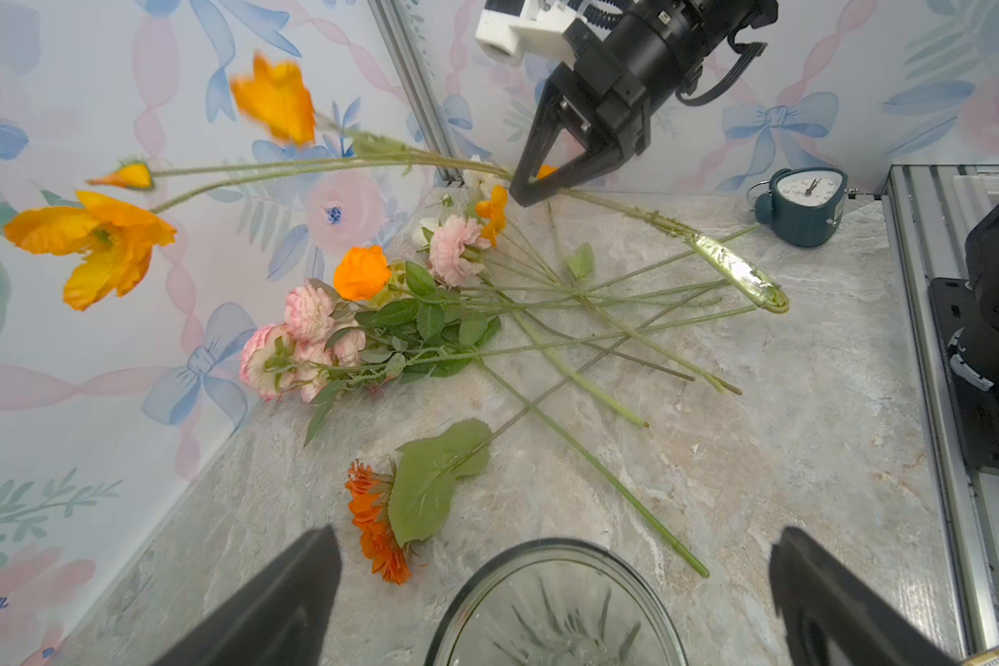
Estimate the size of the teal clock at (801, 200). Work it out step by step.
Real size ≈ 9.2 cm
Opposite edges: (801, 169), (801, 246)
Size in the image = 246 - 169 = 77 px
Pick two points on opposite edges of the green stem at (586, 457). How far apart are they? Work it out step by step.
Real size ≈ 27.1 cm
Opposite edges: (498, 374), (709, 574)
Size in the image = √((709 - 498)² + (574 - 374)²) = 291 px
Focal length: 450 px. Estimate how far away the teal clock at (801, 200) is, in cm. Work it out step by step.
Depth = focal length × real size / size in the image = 450 × 9.2 / 77 = 53.8 cm
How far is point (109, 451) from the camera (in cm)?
46.0
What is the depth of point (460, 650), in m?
0.179
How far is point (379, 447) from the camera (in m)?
0.489
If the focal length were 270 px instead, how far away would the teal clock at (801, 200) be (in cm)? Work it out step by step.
Depth = focal length × real size / size in the image = 270 × 9.2 / 77 = 32.3 cm
